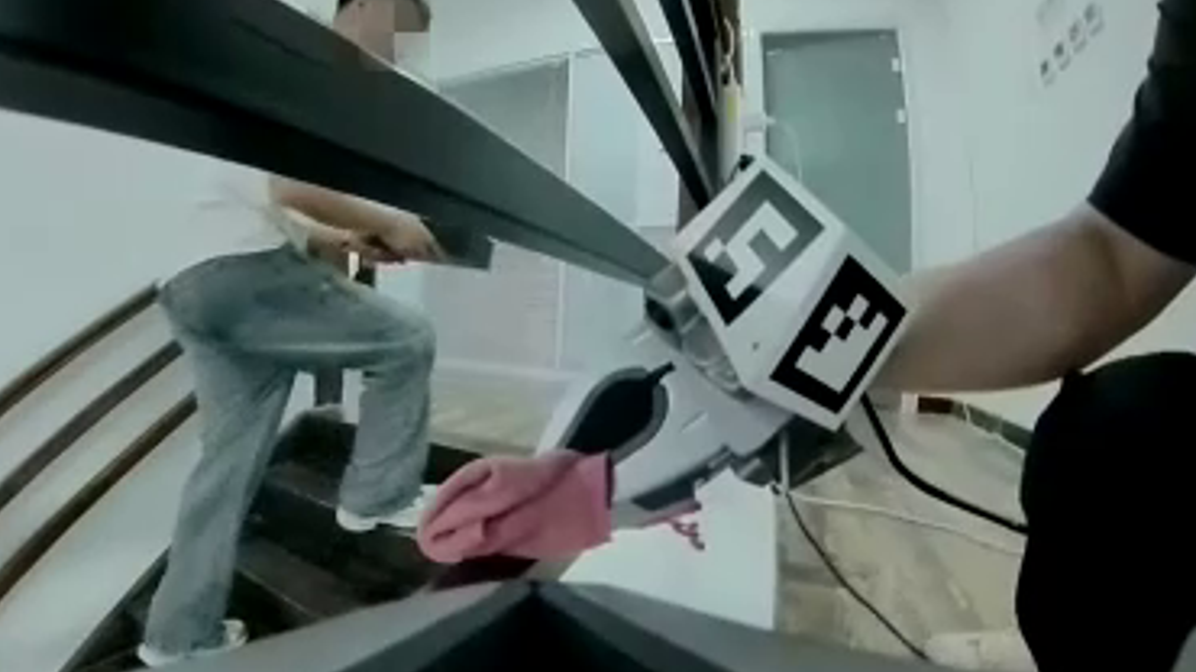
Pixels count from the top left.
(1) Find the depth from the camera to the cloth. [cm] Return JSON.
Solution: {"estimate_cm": 20.7}
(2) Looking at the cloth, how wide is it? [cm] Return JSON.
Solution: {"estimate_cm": 4.6}
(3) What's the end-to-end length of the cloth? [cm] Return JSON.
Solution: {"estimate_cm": 8.4}
